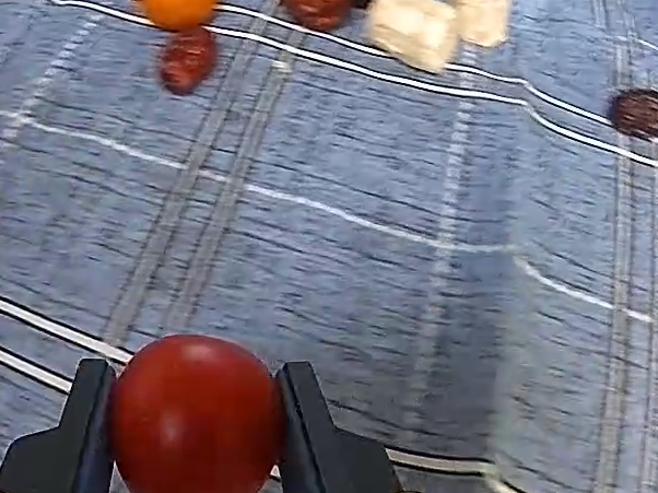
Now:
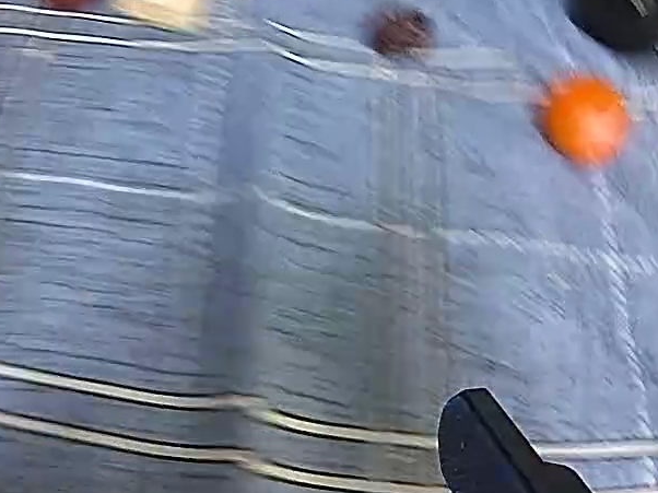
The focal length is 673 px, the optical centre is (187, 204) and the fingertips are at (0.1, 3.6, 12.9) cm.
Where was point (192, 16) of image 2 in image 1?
[441, 59]
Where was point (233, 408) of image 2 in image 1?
[474, 475]
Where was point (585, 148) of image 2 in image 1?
out of view
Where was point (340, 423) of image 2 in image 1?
out of view
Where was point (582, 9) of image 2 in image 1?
out of view
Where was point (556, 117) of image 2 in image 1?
out of view
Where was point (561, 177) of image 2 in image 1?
out of view
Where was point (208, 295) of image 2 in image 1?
[447, 350]
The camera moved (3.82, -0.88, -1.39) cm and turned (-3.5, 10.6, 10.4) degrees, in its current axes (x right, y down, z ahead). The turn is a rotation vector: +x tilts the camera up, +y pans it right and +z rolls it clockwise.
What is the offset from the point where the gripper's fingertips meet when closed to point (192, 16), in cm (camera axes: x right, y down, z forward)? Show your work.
In image 1: (441, 59)
Lens distortion: too large to triangulate
Estimated depth ≈ 26.3 cm
Right of the camera ≈ 0.2 cm
Down from the camera ≈ -7.5 cm
Offset = (right, down, depth) - fingertips = (0.2, -7.5, 26.3) - (0.1, 3.6, 12.9) = (0.1, -11.1, 13.4) cm
Between the fingers? no
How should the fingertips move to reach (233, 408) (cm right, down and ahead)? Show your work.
In image 1: (474, 475)
Lens distortion: too large to triangulate
Estimated depth ≈ 18.6 cm
Right of the camera ≈ 1.3 cm
Down from the camera ≈ 5.8 cm
Offset = (right, down, depth) - fingertips = (1.3, 5.8, 18.6) - (0.1, 3.6, 12.9) = (1.2, 2.2, 5.7) cm
Between the fingers? no
